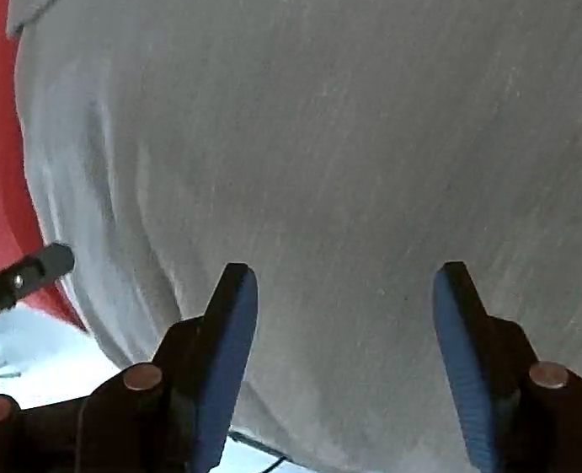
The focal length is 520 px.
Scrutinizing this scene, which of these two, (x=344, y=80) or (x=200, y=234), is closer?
(x=344, y=80)

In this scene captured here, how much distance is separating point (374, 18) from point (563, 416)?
0.371 feet

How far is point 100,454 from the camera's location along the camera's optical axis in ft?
0.224

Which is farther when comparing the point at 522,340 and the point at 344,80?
the point at 344,80

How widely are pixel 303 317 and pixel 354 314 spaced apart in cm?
2.2

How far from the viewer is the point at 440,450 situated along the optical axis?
17.3cm

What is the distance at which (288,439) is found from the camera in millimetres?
232

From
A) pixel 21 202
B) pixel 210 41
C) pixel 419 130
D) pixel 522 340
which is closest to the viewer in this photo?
pixel 522 340

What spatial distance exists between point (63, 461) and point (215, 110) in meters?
0.140

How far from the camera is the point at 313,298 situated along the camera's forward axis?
17.9 cm

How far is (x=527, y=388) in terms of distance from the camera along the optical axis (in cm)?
7.7

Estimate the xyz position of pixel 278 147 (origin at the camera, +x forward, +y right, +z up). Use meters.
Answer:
(0.168, -0.004, 0.029)

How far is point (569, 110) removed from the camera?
0.361 ft

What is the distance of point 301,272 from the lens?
0.178 metres

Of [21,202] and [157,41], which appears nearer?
[157,41]

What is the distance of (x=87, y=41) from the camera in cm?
26.2

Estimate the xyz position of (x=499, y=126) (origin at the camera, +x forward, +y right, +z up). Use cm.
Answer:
(12.3, 5.3, 2.7)

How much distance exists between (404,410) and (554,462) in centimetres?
11.8

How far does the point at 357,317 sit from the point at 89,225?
0.201m

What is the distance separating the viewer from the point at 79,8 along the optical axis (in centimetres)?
26.6

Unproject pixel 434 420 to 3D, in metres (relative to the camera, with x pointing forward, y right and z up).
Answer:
(0.168, 0.048, -0.066)

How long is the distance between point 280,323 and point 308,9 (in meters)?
0.112

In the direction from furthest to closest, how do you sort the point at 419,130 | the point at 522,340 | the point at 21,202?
the point at 21,202 → the point at 419,130 → the point at 522,340
